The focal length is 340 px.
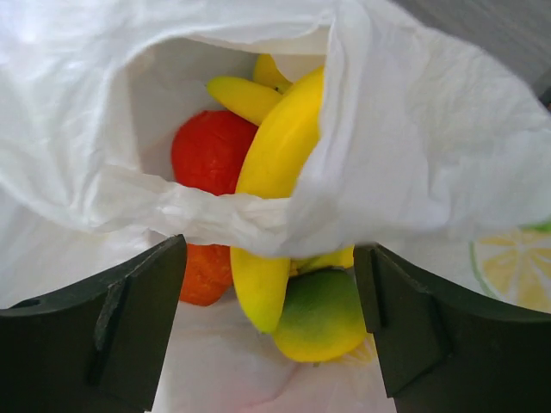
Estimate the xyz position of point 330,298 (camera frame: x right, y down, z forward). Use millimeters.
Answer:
(35, 61, 222)

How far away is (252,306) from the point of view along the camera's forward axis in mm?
188

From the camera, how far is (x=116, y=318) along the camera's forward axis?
8.7 cm

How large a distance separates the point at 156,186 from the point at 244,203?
0.121 feet

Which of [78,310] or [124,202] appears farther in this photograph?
[124,202]

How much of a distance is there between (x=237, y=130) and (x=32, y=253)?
9.86 inches

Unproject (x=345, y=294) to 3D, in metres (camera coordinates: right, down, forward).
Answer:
(0.046, 0.059, 0.225)

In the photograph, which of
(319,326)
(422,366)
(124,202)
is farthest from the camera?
(319,326)

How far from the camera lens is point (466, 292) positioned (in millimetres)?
84

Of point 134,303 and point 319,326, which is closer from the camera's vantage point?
point 134,303

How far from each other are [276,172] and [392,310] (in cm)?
7.2

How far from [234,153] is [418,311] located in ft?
0.57

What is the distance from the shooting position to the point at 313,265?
0.771 ft

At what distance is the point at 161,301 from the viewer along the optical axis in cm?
11.9

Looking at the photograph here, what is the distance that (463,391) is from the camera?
0.230 ft

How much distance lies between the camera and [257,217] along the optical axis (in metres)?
0.13

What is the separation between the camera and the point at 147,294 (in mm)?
107

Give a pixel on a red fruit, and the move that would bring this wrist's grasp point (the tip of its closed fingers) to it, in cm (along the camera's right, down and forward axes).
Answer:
(211, 151), offset (-4.4, -5.7, 8.9)
